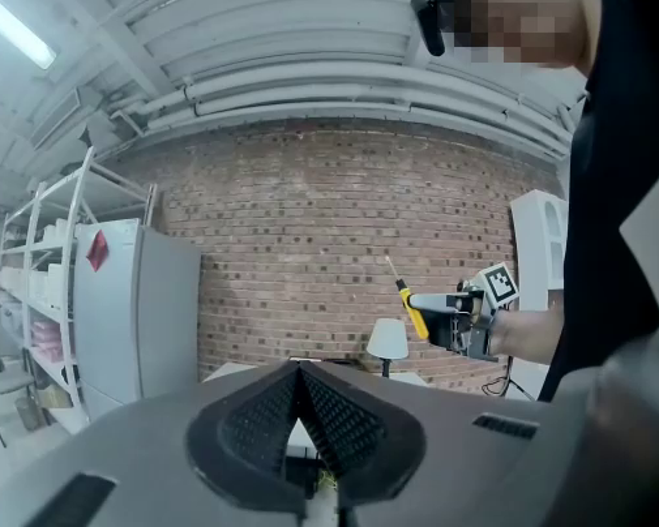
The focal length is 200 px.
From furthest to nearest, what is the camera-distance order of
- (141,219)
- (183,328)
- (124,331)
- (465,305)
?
(141,219)
(183,328)
(124,331)
(465,305)

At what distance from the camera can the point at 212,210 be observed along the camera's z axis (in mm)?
1226

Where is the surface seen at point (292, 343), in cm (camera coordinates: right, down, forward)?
(-21.9, 50.9, 117.1)

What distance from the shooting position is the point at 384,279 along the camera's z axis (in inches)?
48.94

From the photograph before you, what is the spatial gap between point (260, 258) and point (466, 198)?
1.565 m

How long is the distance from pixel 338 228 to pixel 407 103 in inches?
45.18

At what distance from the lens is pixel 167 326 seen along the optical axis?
0.785 m

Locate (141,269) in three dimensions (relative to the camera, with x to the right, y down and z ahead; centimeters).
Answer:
(-80.6, 2.9, 61.7)

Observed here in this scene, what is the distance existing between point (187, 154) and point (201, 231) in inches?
30.08

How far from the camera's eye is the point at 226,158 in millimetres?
1274

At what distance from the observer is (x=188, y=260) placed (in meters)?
0.985

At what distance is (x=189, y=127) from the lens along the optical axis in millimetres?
1267

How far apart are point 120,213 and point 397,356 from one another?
7.695ft

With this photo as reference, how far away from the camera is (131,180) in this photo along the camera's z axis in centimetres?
120.4

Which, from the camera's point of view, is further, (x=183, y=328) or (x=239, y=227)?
(x=239, y=227)

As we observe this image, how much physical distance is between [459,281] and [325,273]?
92.8cm

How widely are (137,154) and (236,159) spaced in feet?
4.033

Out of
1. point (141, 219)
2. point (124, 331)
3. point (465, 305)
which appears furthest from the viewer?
point (141, 219)

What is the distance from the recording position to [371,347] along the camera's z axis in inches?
39.96

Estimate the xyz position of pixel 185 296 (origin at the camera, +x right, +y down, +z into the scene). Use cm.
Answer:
(-83.8, 20.4, 95.9)

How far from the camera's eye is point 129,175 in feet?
3.963
